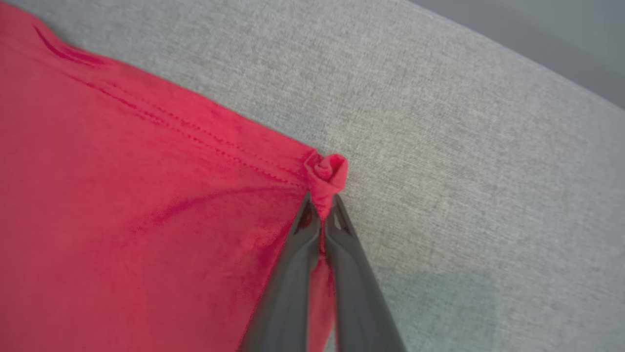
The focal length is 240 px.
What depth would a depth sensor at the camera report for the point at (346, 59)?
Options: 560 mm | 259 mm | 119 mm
119 mm
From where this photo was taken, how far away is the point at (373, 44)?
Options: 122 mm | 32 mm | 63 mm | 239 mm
122 mm
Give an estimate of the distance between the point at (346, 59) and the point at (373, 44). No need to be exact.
17 mm.
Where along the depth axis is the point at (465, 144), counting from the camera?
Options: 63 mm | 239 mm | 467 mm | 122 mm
122 mm
